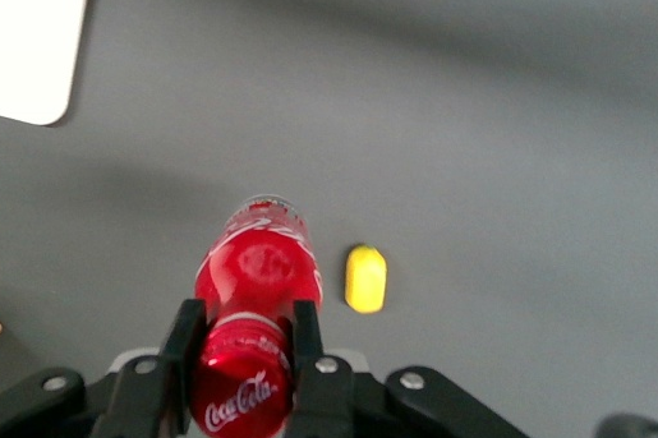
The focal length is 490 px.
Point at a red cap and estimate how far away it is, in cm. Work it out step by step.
Pixel: (243, 374)
Opposite edges: (192, 382), (290, 382)
Span in pixels = 290 - 192 = 98 px
Real span ≈ 2.4 cm
Depth = focal length * real span / span in pixels = 490 * 2.4 / 98 = 12.0 cm
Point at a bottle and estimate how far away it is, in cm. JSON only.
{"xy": [257, 270], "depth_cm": 16.1}
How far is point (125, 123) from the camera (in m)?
0.59
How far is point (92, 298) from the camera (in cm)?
62.9
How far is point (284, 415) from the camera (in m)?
0.12
